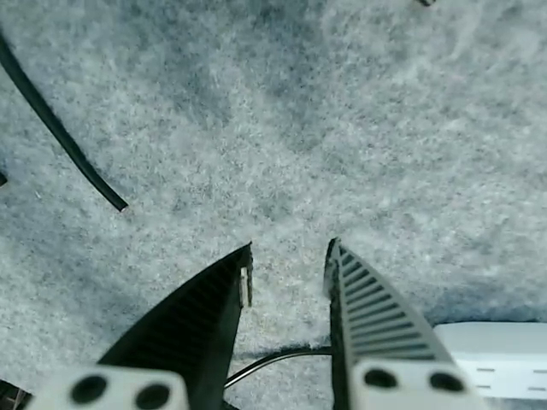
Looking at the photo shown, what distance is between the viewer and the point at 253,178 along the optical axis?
0.212 m

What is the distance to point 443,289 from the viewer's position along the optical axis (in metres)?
0.225

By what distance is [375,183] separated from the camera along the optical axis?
20.1cm

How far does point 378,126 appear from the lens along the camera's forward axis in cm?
18.7

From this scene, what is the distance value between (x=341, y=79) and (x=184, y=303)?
126 millimetres

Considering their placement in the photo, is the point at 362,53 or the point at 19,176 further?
the point at 19,176

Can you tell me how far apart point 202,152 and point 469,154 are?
13.5 cm

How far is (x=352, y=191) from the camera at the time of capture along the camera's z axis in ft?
0.673

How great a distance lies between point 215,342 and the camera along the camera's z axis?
0.095 m

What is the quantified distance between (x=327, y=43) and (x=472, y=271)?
0.145m

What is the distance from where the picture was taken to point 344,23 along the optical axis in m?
0.167

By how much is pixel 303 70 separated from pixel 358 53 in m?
0.025

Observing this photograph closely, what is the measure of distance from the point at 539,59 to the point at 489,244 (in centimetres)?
9.4

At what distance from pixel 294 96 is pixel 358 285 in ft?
0.358

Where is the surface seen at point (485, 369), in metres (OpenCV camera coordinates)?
(0.117, 0.091, 0.213)

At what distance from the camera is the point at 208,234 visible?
0.236 metres

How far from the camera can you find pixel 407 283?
0.227 meters

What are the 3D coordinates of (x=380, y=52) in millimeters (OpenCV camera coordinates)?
(47, -67, 171)

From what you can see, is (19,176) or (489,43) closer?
(489,43)

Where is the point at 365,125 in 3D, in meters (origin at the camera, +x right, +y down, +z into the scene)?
(0.045, -0.038, 0.187)
